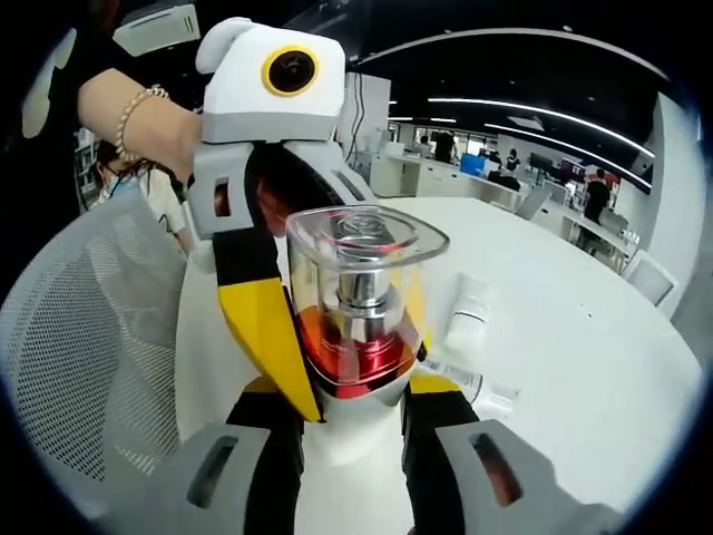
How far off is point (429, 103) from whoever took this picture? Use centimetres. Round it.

445 centimetres

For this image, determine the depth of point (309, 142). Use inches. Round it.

5 inches

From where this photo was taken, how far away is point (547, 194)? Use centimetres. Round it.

139 centimetres

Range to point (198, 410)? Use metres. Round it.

0.14 metres

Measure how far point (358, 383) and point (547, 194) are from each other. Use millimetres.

2196 millimetres

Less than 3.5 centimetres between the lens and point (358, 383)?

No

